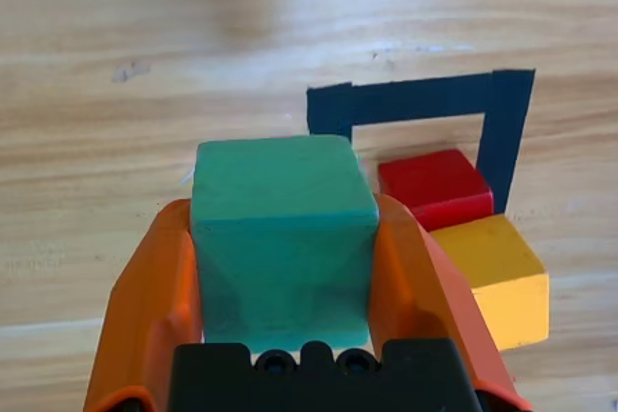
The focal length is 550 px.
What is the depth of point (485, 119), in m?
0.25
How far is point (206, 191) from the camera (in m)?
0.13
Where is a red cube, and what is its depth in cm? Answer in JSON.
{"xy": [438, 185], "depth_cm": 23.9}
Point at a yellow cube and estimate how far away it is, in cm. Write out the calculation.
Pixel: (488, 250)
Edge pixels: (471, 223), (541, 341)
Size in pixels = sqrt((541 - 471)^2 + (341 - 223)^2) = 137 px
Physical size: about 5.4 cm
Distance = focal length * physical size / size in pixels = 550 * 5.4 / 137 = 21.7 cm
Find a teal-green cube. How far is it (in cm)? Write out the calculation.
Pixel: (285, 216)
Edge pixels: (196, 249), (373, 238)
Size in pixels = sqrt((373 - 196)^2 + (249 - 238)^2) = 177 px
Physical size: about 3.9 cm
Distance = focal length * physical size / size in pixels = 550 * 3.9 / 177 = 12.1 cm
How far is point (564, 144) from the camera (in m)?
0.26
